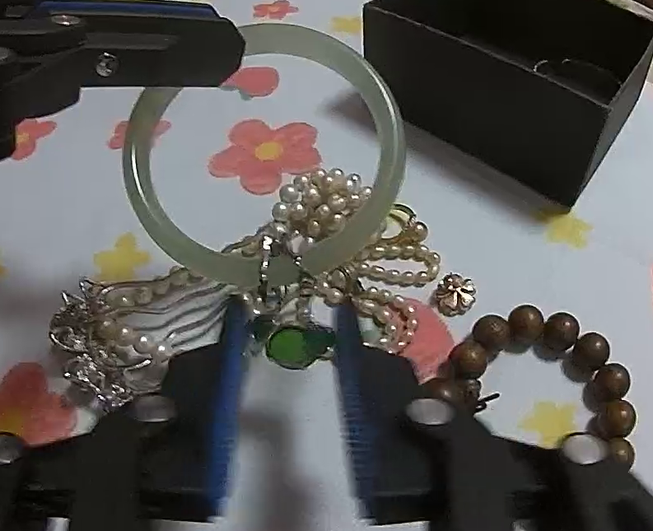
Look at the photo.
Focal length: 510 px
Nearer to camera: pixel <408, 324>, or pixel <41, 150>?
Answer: pixel <408, 324>
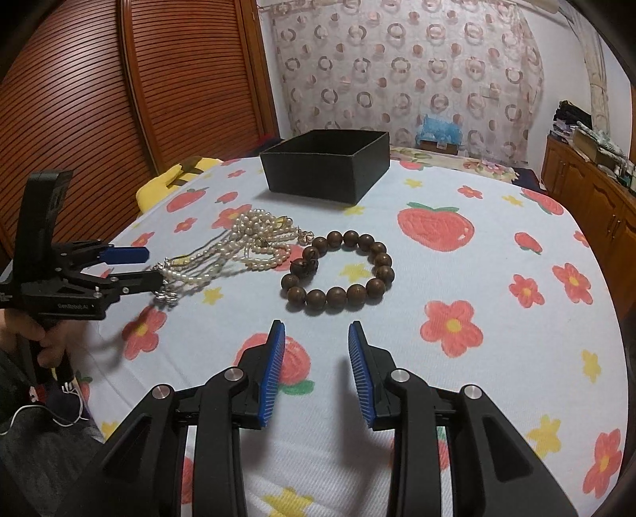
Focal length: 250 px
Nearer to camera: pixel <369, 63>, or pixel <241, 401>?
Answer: pixel <241, 401>
